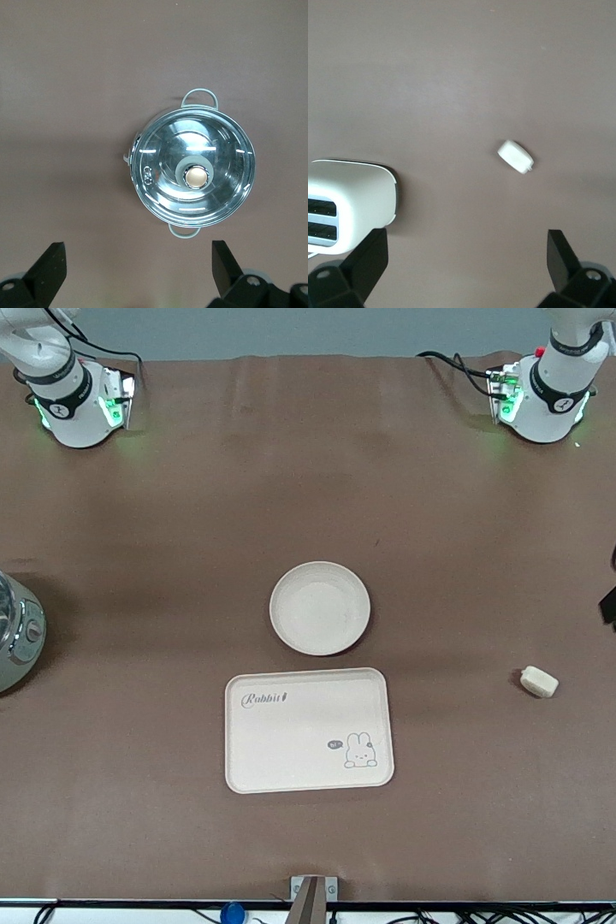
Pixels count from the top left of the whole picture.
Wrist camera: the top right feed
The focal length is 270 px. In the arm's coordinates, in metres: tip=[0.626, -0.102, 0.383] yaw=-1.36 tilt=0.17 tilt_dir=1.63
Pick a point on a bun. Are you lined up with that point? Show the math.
Bun: pixel (514, 156)
Going straight down, the gripper lands at: (511, 163)
Offset right in the picture ≈ 0.006 m
Offset up in the picture ≈ 0.014 m
Picture right, in the arm's axes = (cos(yaw), sin(yaw)) = (cos(-1.36), sin(-1.36)) = (0.209, -0.978)
Picture up, in the arm's axes = (-sin(yaw), cos(yaw)) = (0.978, 0.209)
Move = offset right · picture right + offset up · picture up = 0.006 · (0.209, -0.978) + 0.014 · (0.978, 0.209) = (0.015, -0.003) m
New position = tip + move = (0.626, -0.102) + (0.015, -0.003) = (0.641, -0.105) m
Distance to move = √(0.015² + (-0.003)²) = 0.015 m
Lined up (within 0.02 m)? 0.015 < 0.02, so yes
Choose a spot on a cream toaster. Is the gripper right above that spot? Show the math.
Cream toaster: pixel (327, 207)
Going straight down, the gripper lands at: (511, 163)
Offset right in the picture ≈ -0.312 m
Offset up in the picture ≈ -0.064 m
Picture right, in the arm's axes = (cos(yaw), sin(yaw)) = (cos(-1.36), sin(-1.36)) = (0.209, -0.978)
Picture up, in the arm's axes = (-sin(yaw), cos(yaw)) = (0.978, 0.209)
Move = offset right · picture right + offset up · picture up = -0.312 · (0.209, -0.978) + (-0.064) · (0.978, 0.209) = (-0.128, 0.292) m
New position = tip + move = (0.626, -0.102) + (-0.128, 0.292) = (0.498, 0.190) m
Distance to move = √((-0.128)² + 0.292²) = 0.319 m
Lined up (within 0.02 m)? 0.319 ≥ 0.02, so no
